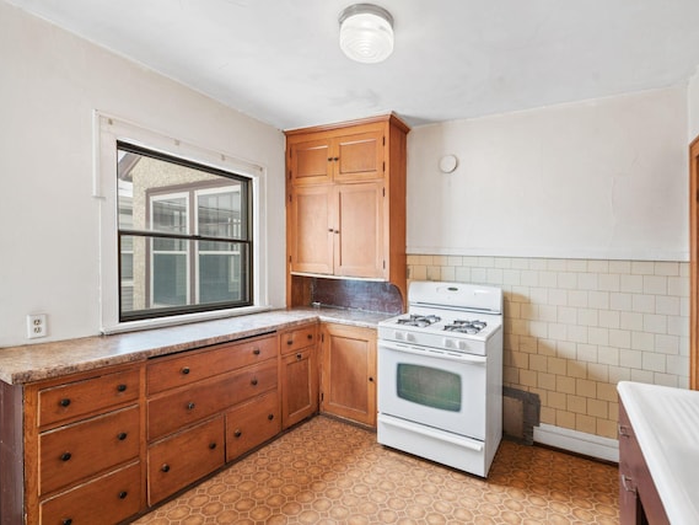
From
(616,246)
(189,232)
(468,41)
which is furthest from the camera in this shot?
(189,232)

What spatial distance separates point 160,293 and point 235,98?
1.49 meters

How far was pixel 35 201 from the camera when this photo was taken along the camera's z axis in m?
1.89

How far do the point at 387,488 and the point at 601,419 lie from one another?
1532mm

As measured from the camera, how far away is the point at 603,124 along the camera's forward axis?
2385 mm

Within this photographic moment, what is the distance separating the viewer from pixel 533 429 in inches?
103

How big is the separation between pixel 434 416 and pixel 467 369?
1.31 feet

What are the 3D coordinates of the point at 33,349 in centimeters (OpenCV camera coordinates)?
(-150, 41, 181)

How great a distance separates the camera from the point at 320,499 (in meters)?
2.04

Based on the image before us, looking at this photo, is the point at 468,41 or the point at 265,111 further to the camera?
the point at 265,111

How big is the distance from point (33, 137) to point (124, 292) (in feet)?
3.09

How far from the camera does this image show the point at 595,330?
2438 millimetres

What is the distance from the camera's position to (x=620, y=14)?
5.23 ft

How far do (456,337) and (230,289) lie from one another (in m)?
1.92

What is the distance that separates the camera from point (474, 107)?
8.74ft

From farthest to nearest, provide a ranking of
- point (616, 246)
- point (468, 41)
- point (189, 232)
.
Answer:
point (189, 232) → point (616, 246) → point (468, 41)

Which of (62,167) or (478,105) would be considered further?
(478,105)

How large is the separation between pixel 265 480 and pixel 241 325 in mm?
971

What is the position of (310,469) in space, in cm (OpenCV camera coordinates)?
(-24, 130, 233)

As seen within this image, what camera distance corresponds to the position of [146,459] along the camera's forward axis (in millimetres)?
1926

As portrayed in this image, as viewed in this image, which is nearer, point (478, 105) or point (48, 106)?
point (48, 106)

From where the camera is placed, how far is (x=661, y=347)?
225 centimetres

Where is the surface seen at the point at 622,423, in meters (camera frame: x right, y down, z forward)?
(1.09, 0.64, 1.41)
